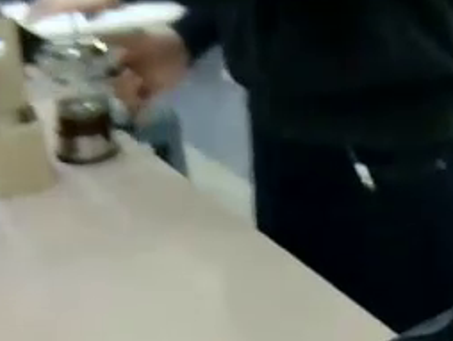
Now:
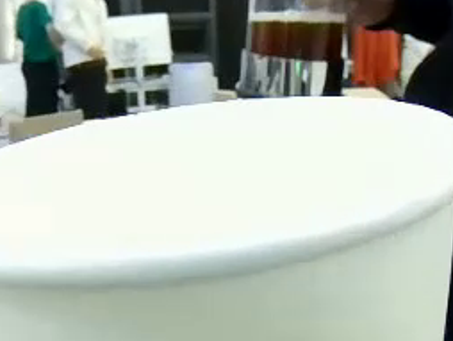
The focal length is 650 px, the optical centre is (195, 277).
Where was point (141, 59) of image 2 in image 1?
out of view
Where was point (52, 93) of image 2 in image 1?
out of view
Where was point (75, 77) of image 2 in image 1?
out of view
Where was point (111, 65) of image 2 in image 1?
out of view
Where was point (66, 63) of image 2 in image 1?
out of view
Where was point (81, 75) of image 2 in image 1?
out of view
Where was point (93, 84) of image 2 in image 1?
out of view
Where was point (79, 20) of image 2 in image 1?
out of view
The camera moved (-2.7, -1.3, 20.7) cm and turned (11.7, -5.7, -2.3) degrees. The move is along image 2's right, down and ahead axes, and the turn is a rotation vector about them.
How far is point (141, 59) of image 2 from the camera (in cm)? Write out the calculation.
Same point in image 1: out of view, so can't triangulate
Estimated depth ~ 512.1 cm
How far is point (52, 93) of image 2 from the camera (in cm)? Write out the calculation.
Same point in image 1: out of view, so can't triangulate
Estimated depth ~ 446.2 cm
